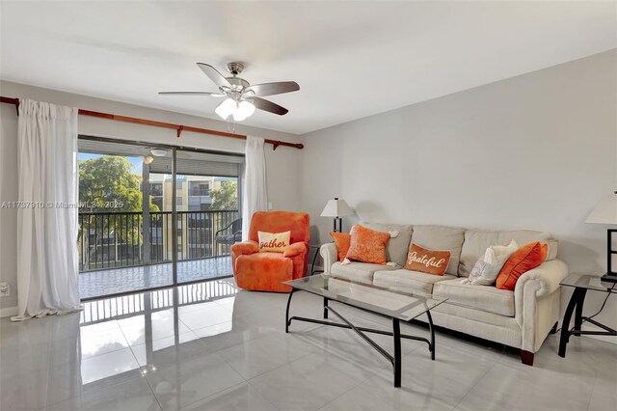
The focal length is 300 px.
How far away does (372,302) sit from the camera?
2279mm

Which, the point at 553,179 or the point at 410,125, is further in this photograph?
the point at 410,125

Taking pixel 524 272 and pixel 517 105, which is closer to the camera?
pixel 524 272

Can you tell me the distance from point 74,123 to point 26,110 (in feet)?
1.32

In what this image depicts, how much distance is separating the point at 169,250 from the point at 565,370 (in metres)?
4.52

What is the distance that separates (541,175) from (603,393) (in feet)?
5.88

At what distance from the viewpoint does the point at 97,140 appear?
377 centimetres

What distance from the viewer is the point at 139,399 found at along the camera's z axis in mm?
1810

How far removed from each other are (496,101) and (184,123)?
12.7ft

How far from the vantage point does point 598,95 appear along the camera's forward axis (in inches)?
101

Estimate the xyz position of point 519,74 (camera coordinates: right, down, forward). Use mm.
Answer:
(2064, -1280, 2965)

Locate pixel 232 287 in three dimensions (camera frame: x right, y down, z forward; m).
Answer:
(-1.07, 1.15, 4.26)

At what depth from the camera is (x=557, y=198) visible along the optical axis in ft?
9.07

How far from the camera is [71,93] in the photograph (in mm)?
3467

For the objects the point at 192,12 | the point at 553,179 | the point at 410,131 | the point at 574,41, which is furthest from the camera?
the point at 410,131

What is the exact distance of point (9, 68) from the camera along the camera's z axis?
2.85 metres

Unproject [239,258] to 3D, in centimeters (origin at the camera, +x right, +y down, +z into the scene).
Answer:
(-93, 71, 408)

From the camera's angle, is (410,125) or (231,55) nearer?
(231,55)

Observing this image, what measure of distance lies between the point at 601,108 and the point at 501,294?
182 cm

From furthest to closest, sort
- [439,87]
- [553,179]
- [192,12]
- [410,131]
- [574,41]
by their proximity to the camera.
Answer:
[410,131], [439,87], [553,179], [574,41], [192,12]

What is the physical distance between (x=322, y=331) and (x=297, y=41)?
2484 mm

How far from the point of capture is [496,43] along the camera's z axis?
240 centimetres

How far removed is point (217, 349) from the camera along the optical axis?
7.99 ft
